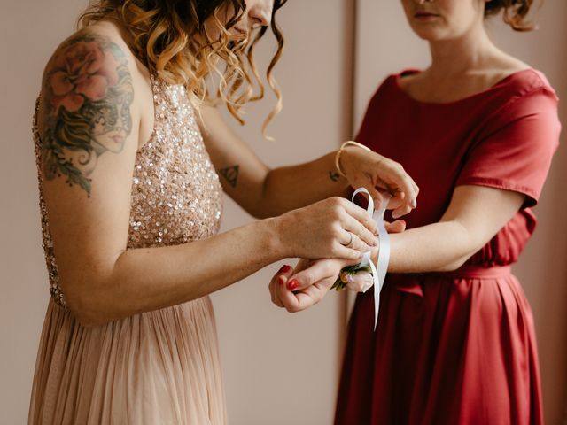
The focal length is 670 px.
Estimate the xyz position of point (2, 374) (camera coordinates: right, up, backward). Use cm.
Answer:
(-87, -50, -208)

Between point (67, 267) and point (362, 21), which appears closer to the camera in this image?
point (67, 267)

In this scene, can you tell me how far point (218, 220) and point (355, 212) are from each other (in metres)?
0.26

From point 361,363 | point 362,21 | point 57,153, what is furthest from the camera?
point 362,21

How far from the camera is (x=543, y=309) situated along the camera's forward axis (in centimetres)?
228

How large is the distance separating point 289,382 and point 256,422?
0.60 ft

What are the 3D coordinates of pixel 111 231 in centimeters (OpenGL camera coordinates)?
(-24, -3, -93)

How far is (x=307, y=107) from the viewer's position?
2170 millimetres

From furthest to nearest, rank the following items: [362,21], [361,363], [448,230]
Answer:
[362,21], [361,363], [448,230]

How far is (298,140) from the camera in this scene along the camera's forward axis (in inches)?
86.0

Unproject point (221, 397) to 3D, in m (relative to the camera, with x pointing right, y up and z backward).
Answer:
(-0.12, -0.34, -1.24)

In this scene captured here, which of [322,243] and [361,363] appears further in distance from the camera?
[361,363]

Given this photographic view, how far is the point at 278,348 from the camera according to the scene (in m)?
2.31

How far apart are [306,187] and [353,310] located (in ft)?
1.15

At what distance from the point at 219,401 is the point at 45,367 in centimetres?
31

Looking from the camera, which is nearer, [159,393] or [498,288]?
[159,393]

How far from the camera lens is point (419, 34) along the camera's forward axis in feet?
4.91

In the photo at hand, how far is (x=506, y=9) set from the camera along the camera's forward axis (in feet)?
5.10

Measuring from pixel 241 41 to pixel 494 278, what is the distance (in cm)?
74

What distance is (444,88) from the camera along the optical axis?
1.51 meters

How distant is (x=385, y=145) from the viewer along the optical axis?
1.56 metres

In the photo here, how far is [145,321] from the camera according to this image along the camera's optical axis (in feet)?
3.65

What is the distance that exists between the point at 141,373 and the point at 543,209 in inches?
62.7
